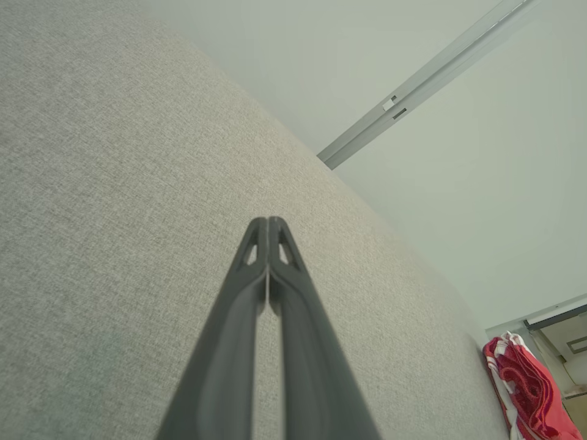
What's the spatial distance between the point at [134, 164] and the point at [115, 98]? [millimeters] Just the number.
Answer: 61
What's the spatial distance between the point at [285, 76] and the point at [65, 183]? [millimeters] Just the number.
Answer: 631
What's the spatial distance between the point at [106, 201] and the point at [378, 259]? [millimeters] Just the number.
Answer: 331
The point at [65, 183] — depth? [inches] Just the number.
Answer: 5.8
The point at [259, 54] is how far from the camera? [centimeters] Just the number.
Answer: 65.2
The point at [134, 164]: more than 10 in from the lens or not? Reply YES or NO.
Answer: NO
